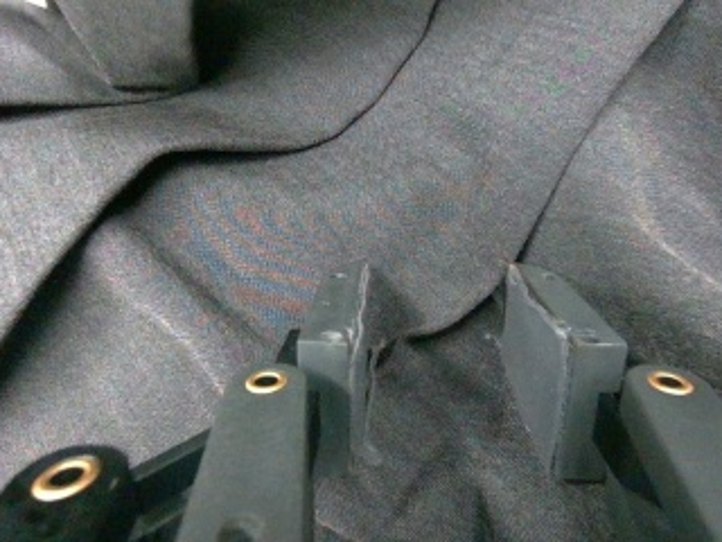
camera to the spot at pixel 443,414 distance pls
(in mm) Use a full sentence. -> The spot at pixel 443,414 lies at roughly 110 mm from the camera.
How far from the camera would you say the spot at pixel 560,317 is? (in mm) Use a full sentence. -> Relative to the camera, the spot at pixel 560,317 sits at a depth of 77 mm.
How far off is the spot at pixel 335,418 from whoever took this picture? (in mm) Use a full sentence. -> The spot at pixel 335,418 has a depth from the camera of 76 mm.
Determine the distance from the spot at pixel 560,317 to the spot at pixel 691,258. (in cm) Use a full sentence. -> The estimated distance from the spot at pixel 691,258 to the spot at pixel 560,317 is 5.7 cm.
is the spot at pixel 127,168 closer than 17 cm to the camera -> Yes
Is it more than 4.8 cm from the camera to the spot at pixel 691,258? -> Yes
